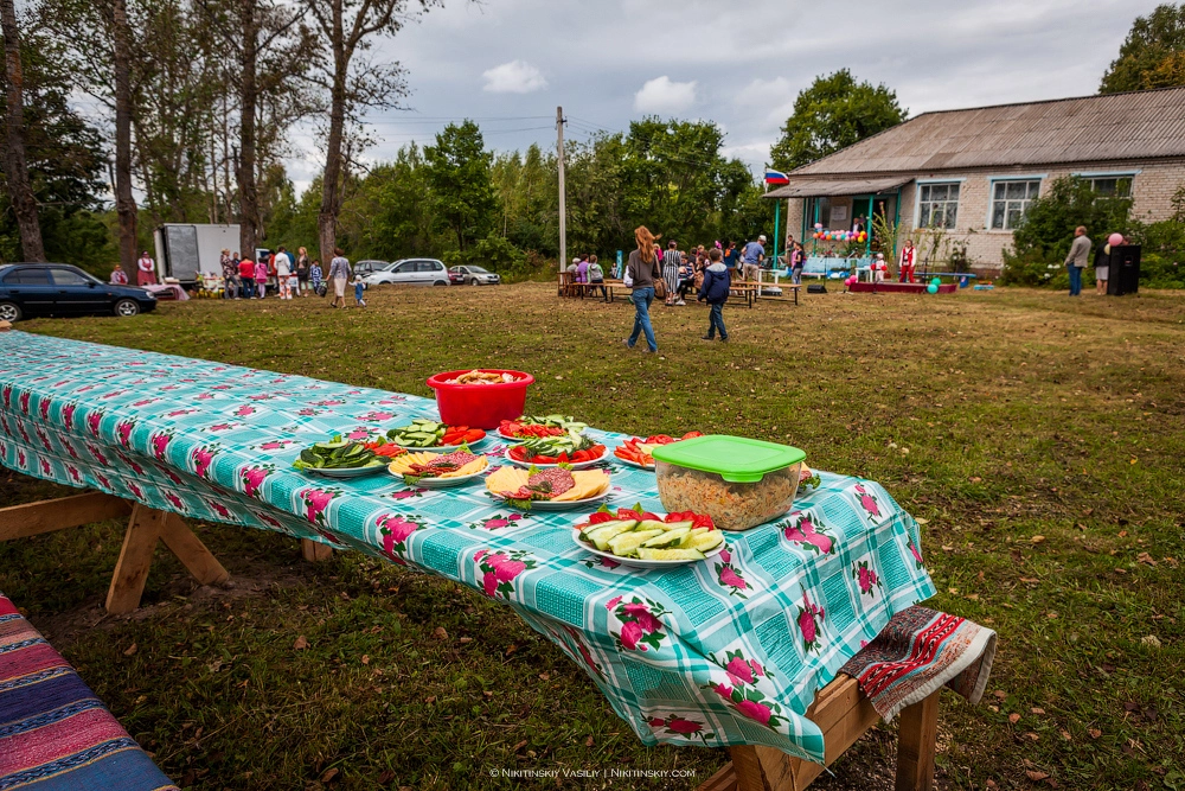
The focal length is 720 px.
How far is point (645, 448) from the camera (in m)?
2.43
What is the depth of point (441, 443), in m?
2.44
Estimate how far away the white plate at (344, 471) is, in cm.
224.2
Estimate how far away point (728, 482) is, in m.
1.79
